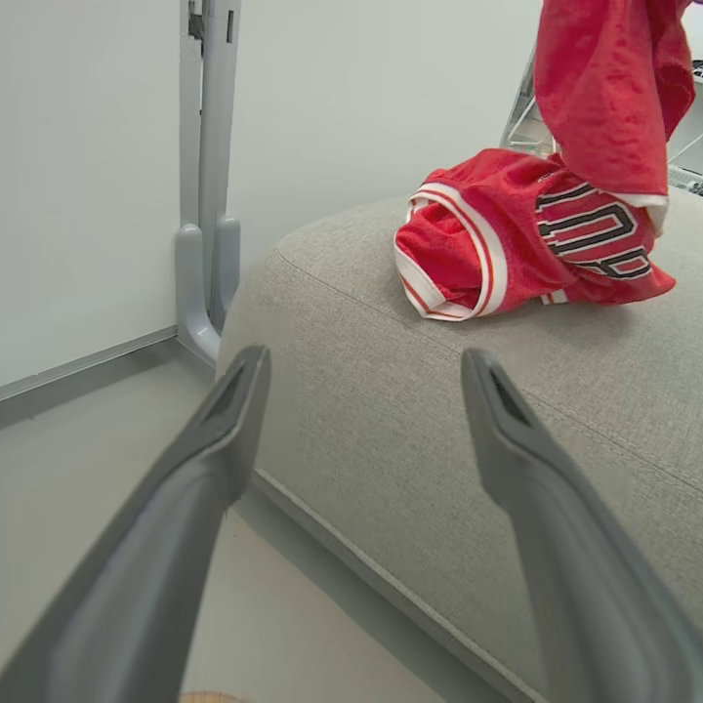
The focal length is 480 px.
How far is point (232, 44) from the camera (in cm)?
59.8
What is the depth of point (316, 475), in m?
0.453
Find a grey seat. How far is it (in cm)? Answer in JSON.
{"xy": [690, 389], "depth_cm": 32.8}
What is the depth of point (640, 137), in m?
0.281
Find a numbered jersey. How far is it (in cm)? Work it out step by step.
Position in the image: (513, 237)
Edge pixels: (396, 243), (649, 216)
Size in pixels = √((649 − 396)² + (243 − 216)²) = 254 px
Actual size ≈ 17.3 cm
Depth = focal length × actual size / size in pixels = 480 × 17.3 / 254 = 32.7 cm
